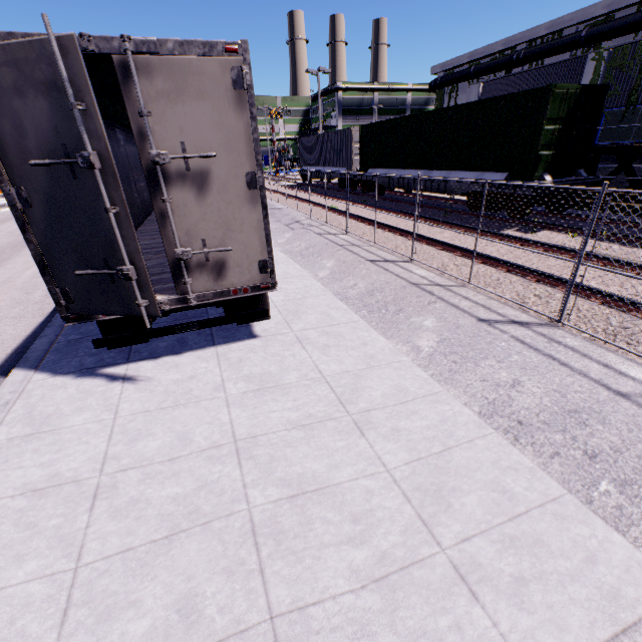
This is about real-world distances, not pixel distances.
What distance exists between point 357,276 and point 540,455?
5.95m

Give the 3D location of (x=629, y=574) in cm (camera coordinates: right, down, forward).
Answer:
(206, 169, 214)

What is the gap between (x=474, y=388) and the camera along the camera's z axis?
4.22 m

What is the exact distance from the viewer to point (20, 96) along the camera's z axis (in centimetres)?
289

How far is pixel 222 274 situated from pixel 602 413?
16.0 ft

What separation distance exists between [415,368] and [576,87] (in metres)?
11.6

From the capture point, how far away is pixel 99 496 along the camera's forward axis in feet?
9.34

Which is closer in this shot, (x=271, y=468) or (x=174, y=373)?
(x=271, y=468)

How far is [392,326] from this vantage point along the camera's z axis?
624cm

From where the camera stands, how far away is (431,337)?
17.4 ft

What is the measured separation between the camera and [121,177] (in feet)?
27.3

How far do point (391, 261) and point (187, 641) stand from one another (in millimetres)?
8404

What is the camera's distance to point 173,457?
10.4 ft

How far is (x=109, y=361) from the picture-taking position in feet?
15.8

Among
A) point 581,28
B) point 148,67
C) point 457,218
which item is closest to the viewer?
point 148,67

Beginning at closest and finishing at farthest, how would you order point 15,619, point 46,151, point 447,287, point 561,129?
point 15,619 < point 46,151 < point 447,287 < point 561,129

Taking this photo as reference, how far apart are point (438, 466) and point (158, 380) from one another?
358 centimetres

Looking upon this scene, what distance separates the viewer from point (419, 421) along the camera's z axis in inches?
135

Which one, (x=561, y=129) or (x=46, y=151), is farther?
(x=561, y=129)

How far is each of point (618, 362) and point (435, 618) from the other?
4.37m

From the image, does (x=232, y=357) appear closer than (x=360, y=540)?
No

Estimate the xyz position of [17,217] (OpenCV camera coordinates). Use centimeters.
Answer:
(-323, -111, 342)

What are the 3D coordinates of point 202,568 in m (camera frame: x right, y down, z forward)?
(-0.85, 1.77, 2.30)
